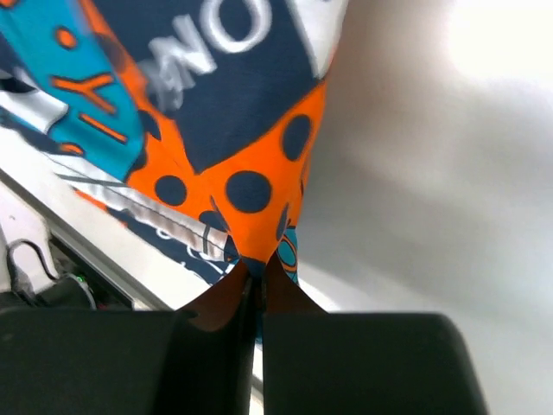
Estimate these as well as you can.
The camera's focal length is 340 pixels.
What's the as-the-crow-flies distance from point [416, 291] to point [413, 105]? (Unit: mm) Just the number.
Answer: 104
ok so point [366, 88] and point [231, 319], which one is further away from the camera in this shot
Answer: point [366, 88]
What distance is point [344, 77] from the camera at? (Unit: mm) Just the number.
Answer: 168
Along the viewing direction, how far away is point [413, 105]? (Unit: mm) Just the number.
Answer: 156
